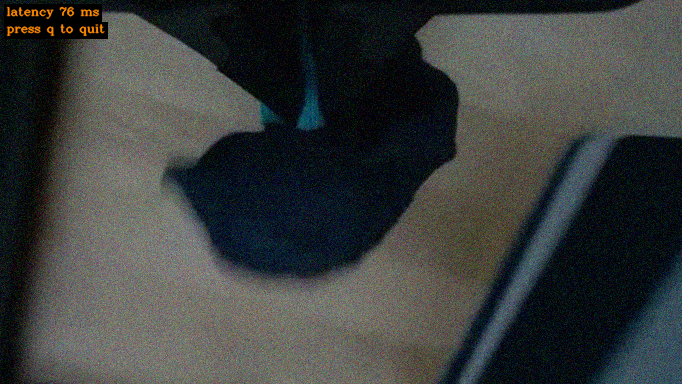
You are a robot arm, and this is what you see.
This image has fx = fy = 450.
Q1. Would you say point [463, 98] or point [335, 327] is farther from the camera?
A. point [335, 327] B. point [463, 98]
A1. A

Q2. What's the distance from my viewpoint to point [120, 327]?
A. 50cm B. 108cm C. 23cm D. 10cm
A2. C

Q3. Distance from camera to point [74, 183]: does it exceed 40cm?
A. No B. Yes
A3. A

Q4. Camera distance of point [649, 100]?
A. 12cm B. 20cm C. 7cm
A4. B

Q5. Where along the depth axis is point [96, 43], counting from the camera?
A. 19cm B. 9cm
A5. A

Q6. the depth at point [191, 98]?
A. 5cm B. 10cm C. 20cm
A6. C

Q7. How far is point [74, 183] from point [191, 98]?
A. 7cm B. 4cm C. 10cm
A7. A

